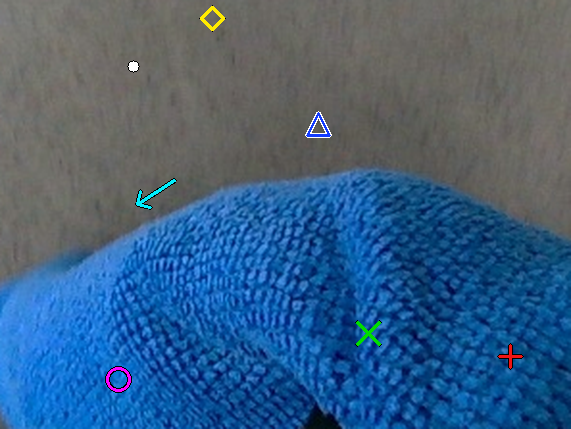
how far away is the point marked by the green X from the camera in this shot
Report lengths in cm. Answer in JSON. {"result_cm": 8.1}
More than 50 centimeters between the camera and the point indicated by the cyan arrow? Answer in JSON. {"result": false}
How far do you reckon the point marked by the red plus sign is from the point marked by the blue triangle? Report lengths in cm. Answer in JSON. {"result_cm": 30.0}
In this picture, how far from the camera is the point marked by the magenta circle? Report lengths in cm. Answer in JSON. {"result_cm": 12.7}
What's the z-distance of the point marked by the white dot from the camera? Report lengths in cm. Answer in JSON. {"result_cm": 39.3}
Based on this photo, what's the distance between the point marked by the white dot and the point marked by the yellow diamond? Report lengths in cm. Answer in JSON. {"result_cm": 4.9}
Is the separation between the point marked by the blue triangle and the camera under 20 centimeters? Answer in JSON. {"result": false}
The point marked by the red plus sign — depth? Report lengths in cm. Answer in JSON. {"result_cm": 7.6}
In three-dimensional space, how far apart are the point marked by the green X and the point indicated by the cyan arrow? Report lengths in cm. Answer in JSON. {"result_cm": 28.8}
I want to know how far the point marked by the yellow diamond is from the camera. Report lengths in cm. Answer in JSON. {"result_cm": 40.3}
